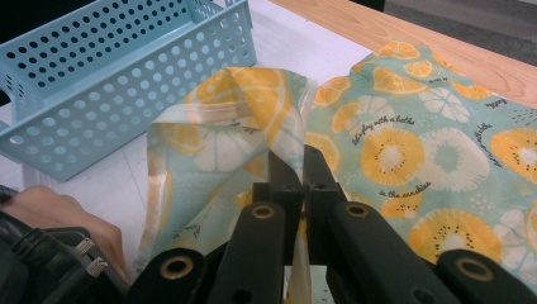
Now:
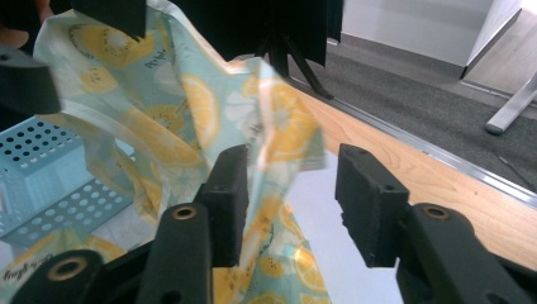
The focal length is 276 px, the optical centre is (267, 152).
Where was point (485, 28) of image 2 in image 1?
out of view
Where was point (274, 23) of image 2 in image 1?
out of view
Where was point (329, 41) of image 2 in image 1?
out of view
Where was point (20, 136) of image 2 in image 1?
[34, 47]
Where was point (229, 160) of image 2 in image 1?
on the gripper
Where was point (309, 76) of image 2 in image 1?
hidden
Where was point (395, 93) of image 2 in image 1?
hidden
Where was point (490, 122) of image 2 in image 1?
out of view
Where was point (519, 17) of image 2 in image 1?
out of view
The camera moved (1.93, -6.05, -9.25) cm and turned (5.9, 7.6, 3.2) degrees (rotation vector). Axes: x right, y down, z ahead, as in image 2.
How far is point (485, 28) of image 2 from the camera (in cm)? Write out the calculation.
Same point in image 1: out of view, so can't triangulate
Depth by eye ≈ 127.7 cm
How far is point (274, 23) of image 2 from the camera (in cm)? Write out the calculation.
Same point in image 1: out of view, so can't triangulate
Depth by eye ≈ 141.7 cm
